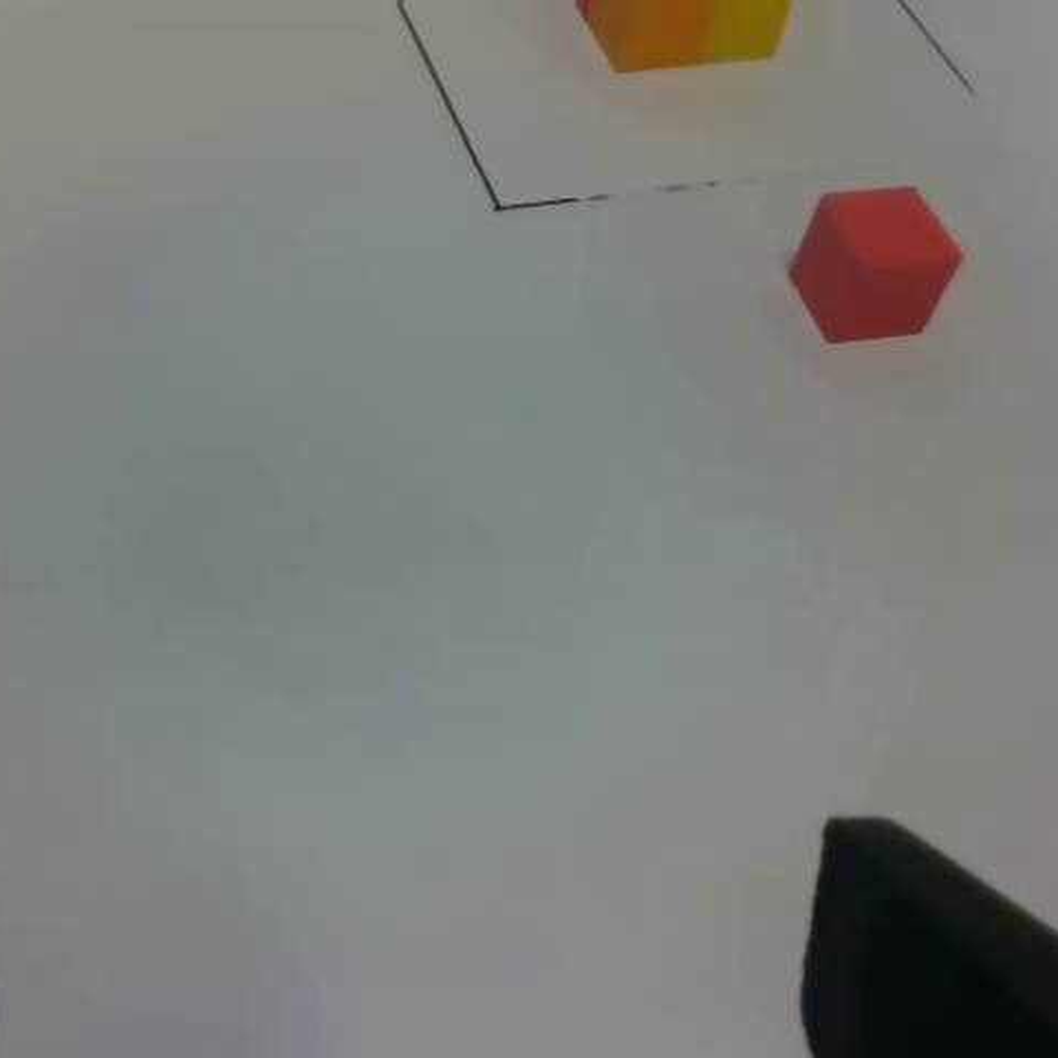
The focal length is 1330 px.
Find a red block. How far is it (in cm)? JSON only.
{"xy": [873, 263], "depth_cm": 47.8}
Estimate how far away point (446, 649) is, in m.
0.42
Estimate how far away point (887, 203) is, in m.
0.50
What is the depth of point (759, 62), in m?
0.61
